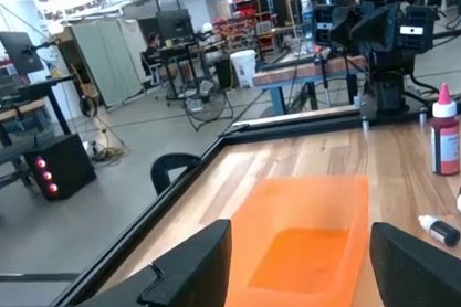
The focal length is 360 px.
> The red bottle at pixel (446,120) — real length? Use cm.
Probably 11.8 centimeters.
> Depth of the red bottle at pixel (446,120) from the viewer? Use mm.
That's 452 millimeters.
